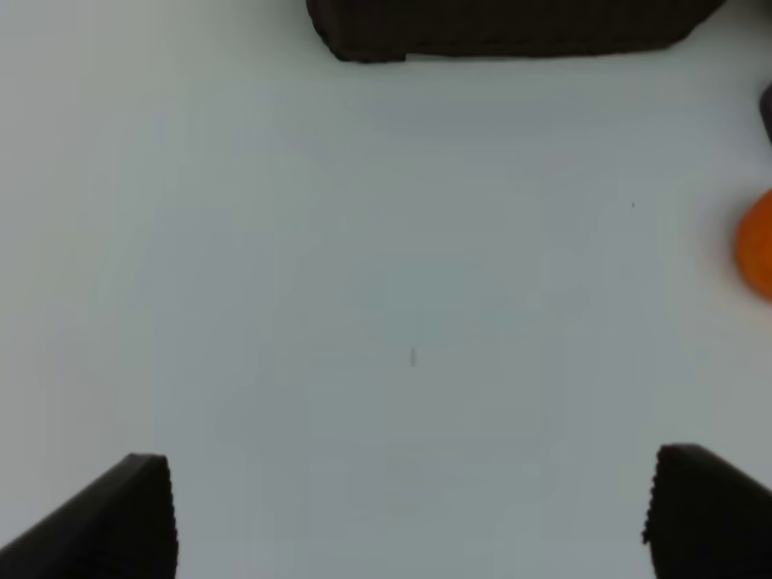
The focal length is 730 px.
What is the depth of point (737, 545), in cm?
9.6
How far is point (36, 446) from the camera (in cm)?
38.6
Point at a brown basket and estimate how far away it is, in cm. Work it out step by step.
Position in the image: (507, 28)
Edges: (316, 31), (690, 31)
Size in the image = 690 - 316 = 374 px
True size ≈ 23.5 cm
Depth = focal length × true size / size in the image = 730 × 23.5 / 374 = 45.9 cm
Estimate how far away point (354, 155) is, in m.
0.452
